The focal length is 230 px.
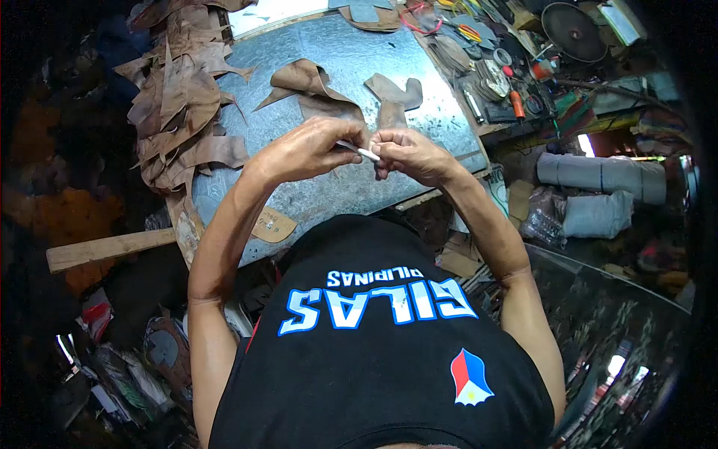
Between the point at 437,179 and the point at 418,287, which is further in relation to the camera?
the point at 437,179

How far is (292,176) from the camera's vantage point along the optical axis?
9.59 inches

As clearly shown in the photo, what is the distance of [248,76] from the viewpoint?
477 millimetres

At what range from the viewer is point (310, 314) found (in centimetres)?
24.7

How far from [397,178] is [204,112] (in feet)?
1.603

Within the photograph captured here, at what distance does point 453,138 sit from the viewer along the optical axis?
539 millimetres

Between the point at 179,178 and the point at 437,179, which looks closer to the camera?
the point at 437,179

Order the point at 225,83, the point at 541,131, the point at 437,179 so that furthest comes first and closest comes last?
the point at 541,131 → the point at 225,83 → the point at 437,179

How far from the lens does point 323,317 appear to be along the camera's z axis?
0.239 m

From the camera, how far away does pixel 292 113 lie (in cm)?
49.6

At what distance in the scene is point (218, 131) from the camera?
45.8 centimetres

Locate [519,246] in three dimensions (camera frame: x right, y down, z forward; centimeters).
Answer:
(27.5, 3.4, 30.3)

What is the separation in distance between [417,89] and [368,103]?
0.142m

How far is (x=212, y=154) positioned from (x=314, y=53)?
381mm

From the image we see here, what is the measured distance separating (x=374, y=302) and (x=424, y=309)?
59 millimetres

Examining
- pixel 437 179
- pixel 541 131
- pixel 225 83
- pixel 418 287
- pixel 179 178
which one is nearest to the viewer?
pixel 418 287

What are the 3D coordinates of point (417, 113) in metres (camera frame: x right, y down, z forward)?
(0.169, -0.289, 0.532)

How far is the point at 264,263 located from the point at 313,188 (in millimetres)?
213

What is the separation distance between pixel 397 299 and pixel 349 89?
0.507 m

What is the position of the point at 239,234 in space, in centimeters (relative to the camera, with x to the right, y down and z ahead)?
(-14.0, 1.1, 26.2)

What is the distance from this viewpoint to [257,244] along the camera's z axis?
0.492 meters

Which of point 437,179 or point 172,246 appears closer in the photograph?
point 437,179

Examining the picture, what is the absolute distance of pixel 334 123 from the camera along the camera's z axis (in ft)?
0.783
